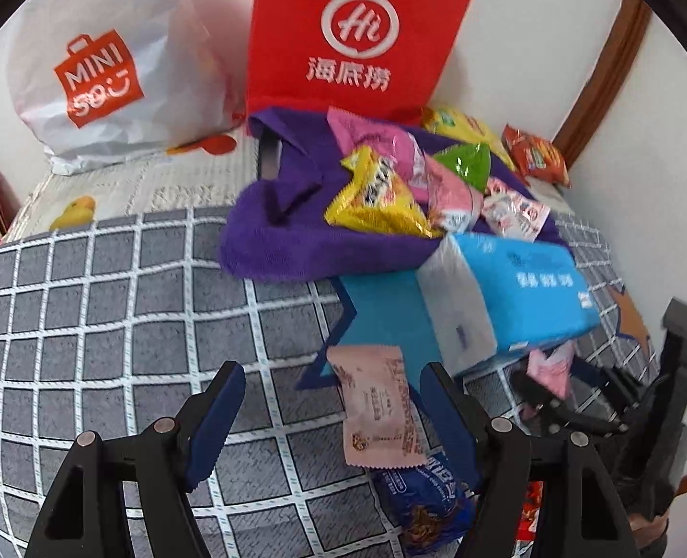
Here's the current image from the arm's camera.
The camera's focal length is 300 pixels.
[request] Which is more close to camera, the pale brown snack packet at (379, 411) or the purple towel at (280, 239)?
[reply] The pale brown snack packet.
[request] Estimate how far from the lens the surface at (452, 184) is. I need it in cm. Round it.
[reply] 23 cm.
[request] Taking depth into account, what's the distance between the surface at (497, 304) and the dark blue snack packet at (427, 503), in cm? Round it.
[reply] 12 cm.
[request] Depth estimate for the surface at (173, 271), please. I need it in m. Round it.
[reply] 0.18 m.
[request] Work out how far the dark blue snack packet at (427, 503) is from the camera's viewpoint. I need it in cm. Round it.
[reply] 12 cm.
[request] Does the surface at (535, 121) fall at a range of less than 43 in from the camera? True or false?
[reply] True.
